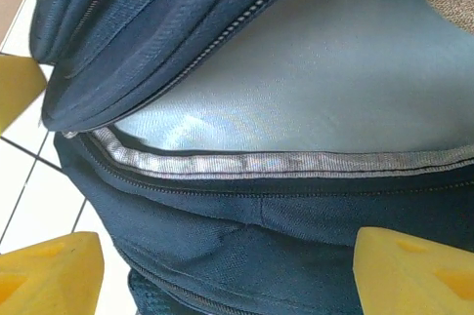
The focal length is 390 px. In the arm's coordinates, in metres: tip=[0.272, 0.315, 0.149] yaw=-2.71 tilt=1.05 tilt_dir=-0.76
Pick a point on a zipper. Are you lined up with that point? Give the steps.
Zipper: at (221, 309)
Where the gripper would land, going straight down: (316, 265)
Gap right in the image ~ -0.038 m
Gap up in the image ~ -0.014 m
Image right, in the arm's axes = (cos(yaw), sin(yaw)) = (cos(-2.71), sin(-2.71)) = (-0.908, -0.418)
Image up, in the arm's axes = (-sin(yaw), cos(yaw)) = (0.418, -0.908)
Move = gap right * image right + gap up * image up = -0.038 * (-0.908, -0.418) + (-0.014) * (0.418, -0.908) = (0.029, 0.029) m
Target = tip + move = (0.272, 0.315) + (0.029, 0.029) = (0.301, 0.344) m
Length of the move = sqrt(0.029**2 + 0.029**2) = 0.041 m
Lined up (within 0.02 m)? 0.041 >= 0.02, so no
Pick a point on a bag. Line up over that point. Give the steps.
Bag: at (234, 168)
Where the gripper would land, going straight down: (316, 265)
Gap right in the image ~ -0.027 m
Gap up in the image ~ 0.039 m
Image right, in the arm's axes = (cos(yaw), sin(yaw)) = (cos(-2.71), sin(-2.71)) = (-0.908, -0.418)
Image up, in the arm's axes = (-sin(yaw), cos(yaw)) = (0.418, -0.908)
Move = gap right * image right + gap up * image up = -0.027 * (-0.908, -0.418) + 0.039 * (0.418, -0.908) = (0.041, -0.024) m
Target = tip + move = (0.272, 0.315) + (0.041, -0.024) = (0.313, 0.291) m
Length of the move = sqrt(0.041**2 + (-0.024)**2) = 0.048 m
Lined up before the move (within 0.02 m)? 0.048 >= 0.02, so no
